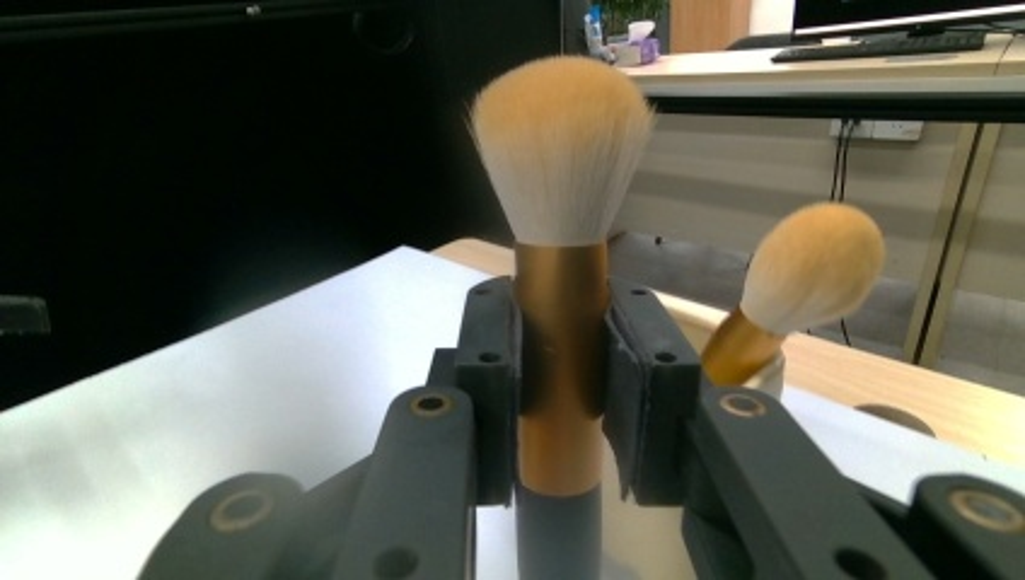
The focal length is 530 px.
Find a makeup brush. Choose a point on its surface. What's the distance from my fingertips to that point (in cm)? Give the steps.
Where the fingertips would meet: at (553, 319), depth: about 11.2 cm
Makeup brush: at (815, 262), depth: about 18.8 cm
Ahead = object depth - fingertip depth = 18.8 - 11.2 = 7.6 cm
Right of the fingertips: about 10.0 cm
Down from the fingertips: about -1.6 cm
Distance = sqrt(ahead^2 + right^2 + down^2) = sqrt(7.6^2 + 10.0^2 + (-1.6)^2) = 12.7 cm
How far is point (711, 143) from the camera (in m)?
1.43
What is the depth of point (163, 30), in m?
1.09
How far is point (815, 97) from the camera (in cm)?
90.2
